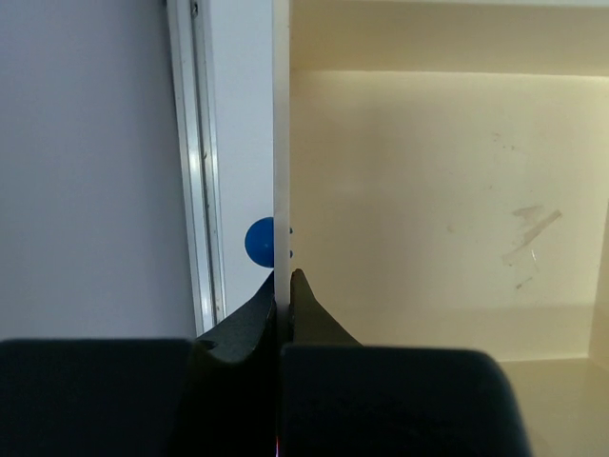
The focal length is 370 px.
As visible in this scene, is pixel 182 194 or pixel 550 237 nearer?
pixel 550 237

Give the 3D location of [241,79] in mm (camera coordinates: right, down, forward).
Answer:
(-43, -104, 255)

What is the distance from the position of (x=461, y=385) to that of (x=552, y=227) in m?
0.196

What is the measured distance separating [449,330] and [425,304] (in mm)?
20

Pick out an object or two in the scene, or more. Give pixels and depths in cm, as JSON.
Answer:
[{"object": "metal rail", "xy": [194, 171], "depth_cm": 28.4}]

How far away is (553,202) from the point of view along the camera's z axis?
0.614 feet

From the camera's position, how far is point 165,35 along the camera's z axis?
27.2 centimetres

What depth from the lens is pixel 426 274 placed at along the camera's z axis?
18.9 cm

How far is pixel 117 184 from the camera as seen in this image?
9.29 inches

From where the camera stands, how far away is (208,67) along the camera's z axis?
0.865 ft

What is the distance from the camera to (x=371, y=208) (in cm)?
18.1

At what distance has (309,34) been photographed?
0.471ft

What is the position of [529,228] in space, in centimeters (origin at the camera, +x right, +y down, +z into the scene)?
(11.6, -0.1, 18.9)

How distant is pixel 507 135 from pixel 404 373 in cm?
18.3

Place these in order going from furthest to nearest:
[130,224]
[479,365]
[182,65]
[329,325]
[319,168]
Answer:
1. [182,65]
2. [130,224]
3. [319,168]
4. [329,325]
5. [479,365]

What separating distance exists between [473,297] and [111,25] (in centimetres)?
26.5

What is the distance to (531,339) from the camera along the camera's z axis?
199 millimetres

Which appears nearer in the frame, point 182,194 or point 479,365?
point 479,365
